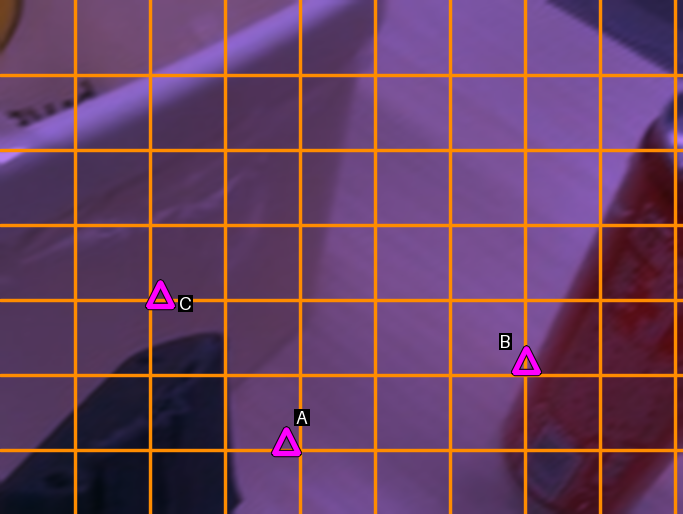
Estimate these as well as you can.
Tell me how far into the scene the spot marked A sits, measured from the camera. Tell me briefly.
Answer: 28.1 cm, roughly.
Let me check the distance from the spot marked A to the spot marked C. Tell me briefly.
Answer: Somewhere around 9.1 cm.
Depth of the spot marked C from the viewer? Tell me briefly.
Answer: Approximately 21.5 cm.
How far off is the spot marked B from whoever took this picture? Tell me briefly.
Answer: Approximately 31.5 cm.
